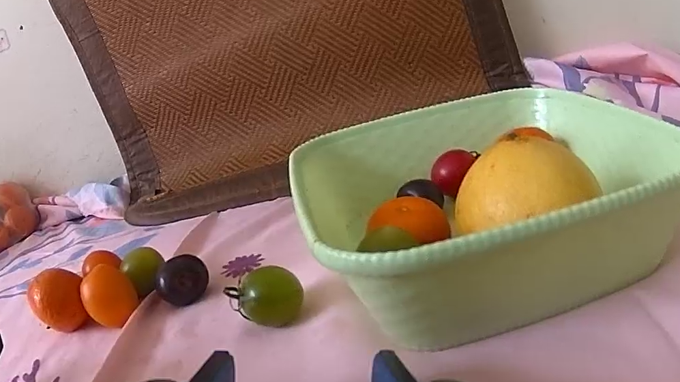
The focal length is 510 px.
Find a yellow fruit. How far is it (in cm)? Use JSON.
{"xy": [524, 183], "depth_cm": 17.4}
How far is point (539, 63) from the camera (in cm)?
39.6
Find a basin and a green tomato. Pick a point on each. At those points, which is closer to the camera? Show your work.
Basin: pixel (517, 275), depth ≈ 16.1 cm
Green tomato: pixel (271, 295), depth ≈ 22.3 cm
Depths: 16.1 < 22.3
Closer to the camera: basin
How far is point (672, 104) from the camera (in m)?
0.34
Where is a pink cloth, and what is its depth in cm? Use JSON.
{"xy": [619, 350], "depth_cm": 15.5}
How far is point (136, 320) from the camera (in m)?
0.26
